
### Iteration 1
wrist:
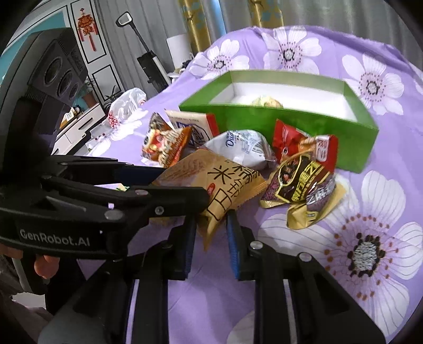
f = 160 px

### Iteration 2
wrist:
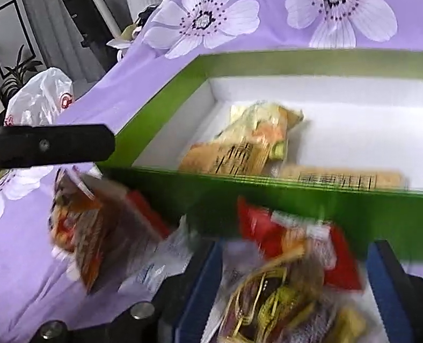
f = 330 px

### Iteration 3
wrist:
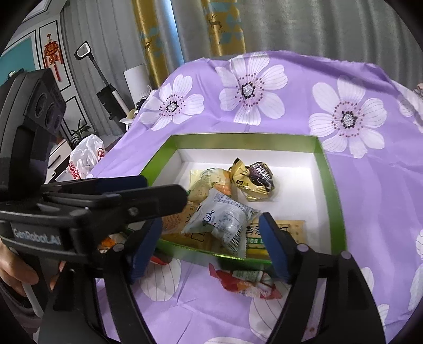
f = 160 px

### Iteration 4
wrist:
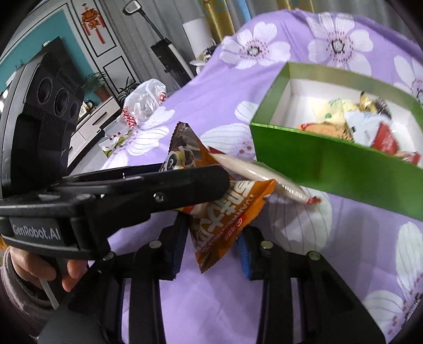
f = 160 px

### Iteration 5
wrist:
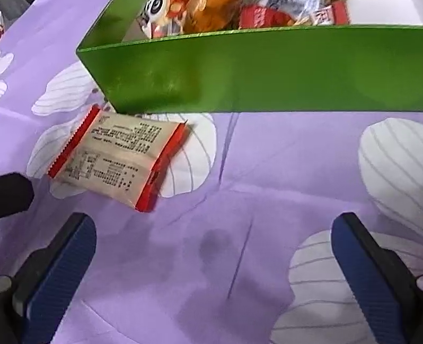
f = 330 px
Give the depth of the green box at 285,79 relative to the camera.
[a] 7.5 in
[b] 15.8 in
a
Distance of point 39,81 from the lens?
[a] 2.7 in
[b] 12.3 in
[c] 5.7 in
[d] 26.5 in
b
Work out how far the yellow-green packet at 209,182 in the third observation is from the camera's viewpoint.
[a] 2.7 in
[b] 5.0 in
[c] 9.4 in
c
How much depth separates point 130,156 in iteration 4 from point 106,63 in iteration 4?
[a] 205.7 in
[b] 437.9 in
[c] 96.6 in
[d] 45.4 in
d
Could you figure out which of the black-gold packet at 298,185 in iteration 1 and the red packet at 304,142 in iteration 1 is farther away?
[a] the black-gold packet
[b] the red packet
b
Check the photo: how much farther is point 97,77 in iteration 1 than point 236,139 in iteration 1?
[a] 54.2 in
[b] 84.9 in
a
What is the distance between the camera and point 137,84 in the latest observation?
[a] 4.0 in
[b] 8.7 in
b
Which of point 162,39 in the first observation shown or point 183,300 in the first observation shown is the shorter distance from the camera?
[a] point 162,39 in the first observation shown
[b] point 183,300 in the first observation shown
b
